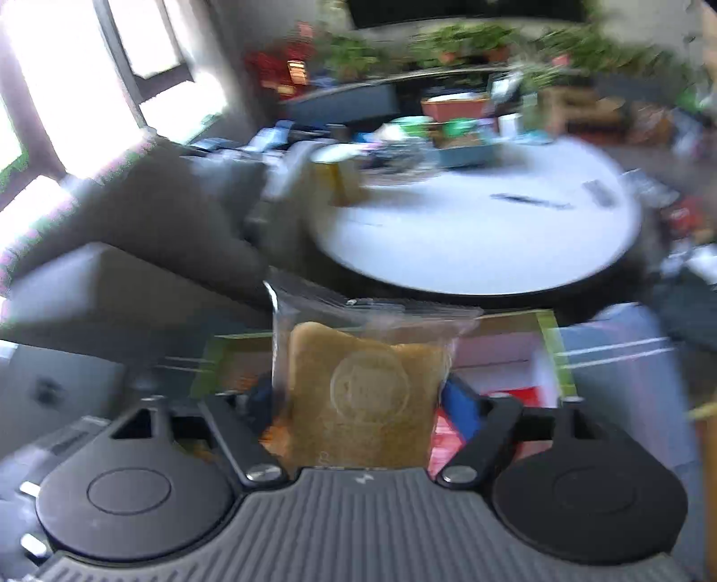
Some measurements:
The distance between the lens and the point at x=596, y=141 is 53 in.
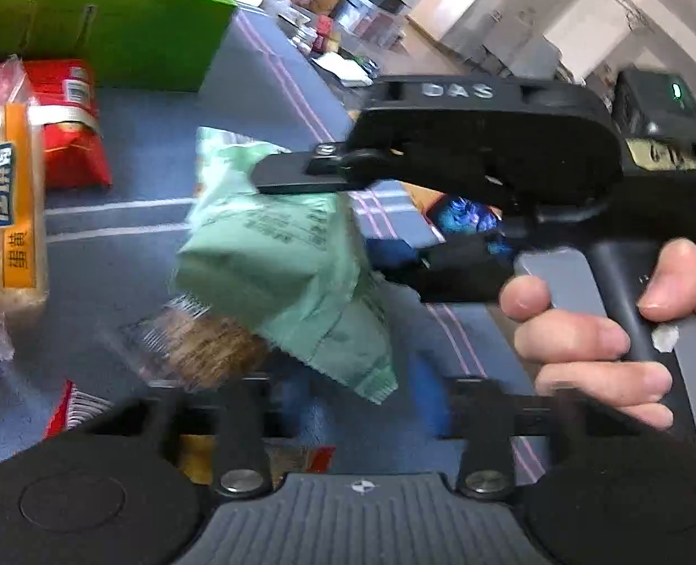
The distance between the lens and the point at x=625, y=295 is 5 in.
